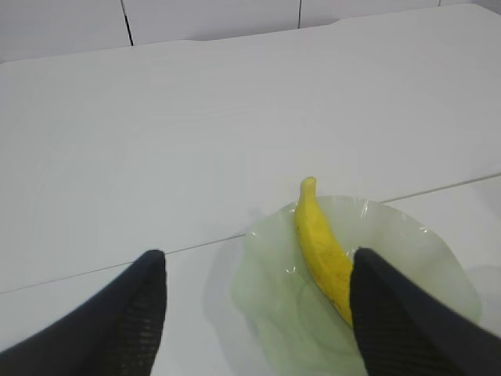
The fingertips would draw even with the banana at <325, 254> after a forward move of 24.0 centimeters.
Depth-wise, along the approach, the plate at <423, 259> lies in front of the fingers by 23.6 centimeters.
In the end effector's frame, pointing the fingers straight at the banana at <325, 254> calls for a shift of 7.2 centimeters to the right and 14.5 centimeters down.
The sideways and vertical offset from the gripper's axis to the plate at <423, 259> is 17.0 centimeters to the right and 14.8 centimeters down.
